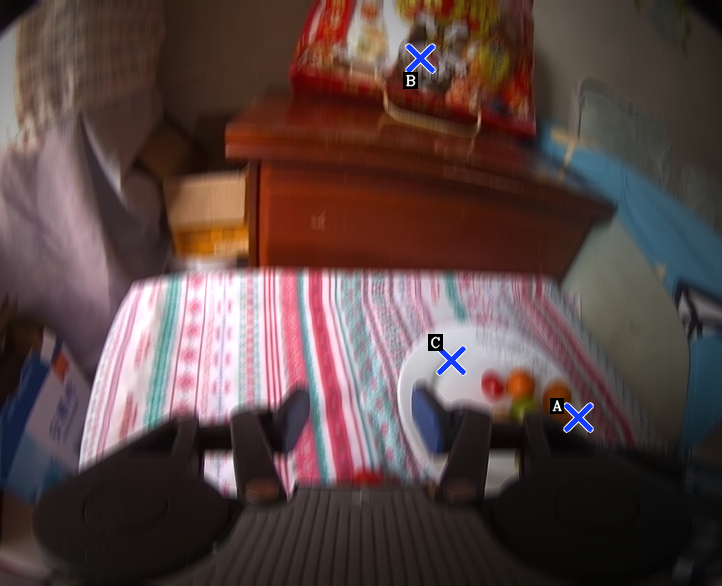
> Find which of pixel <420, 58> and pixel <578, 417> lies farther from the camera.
Seen from the camera, of pixel <420, 58> and pixel <578, 417> the further one is pixel <420, 58>.
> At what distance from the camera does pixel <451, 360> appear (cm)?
Looking through the camera, pixel <451, 360> is about 32.2cm away.
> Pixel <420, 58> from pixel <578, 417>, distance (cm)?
distance from pixel <420, 58> to pixel <578, 417> is roughly 50.4cm
